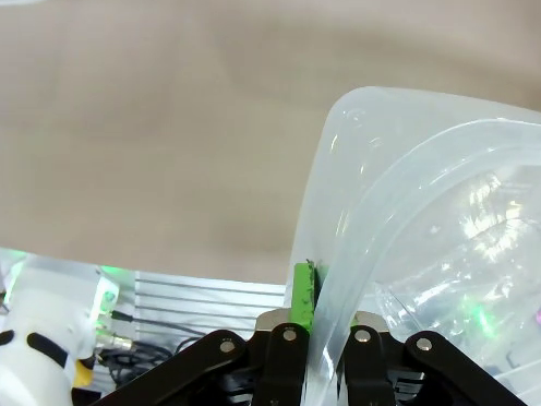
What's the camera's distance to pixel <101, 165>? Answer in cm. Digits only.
34.5

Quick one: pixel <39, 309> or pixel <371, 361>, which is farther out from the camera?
pixel <39, 309>

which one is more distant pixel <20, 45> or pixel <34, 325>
pixel <34, 325>

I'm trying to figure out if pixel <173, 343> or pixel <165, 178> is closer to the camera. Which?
pixel <165, 178>

